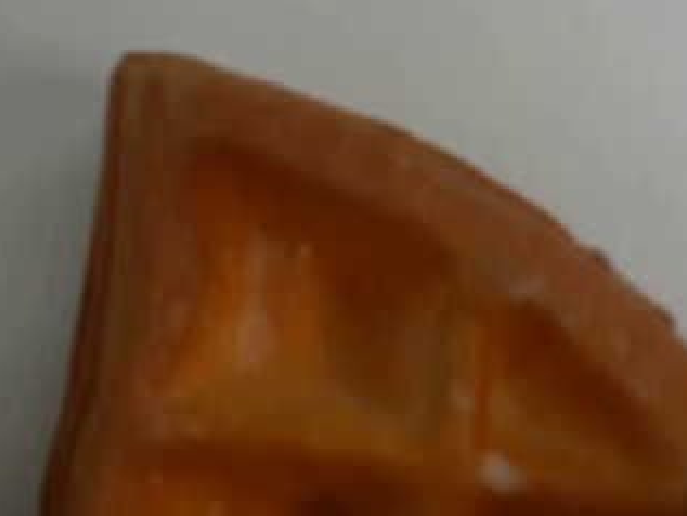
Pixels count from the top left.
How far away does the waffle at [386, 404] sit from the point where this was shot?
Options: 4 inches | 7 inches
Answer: 4 inches
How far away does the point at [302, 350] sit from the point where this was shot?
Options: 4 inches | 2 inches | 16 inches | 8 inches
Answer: 4 inches
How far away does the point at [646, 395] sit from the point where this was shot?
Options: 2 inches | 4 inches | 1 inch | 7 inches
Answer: 4 inches
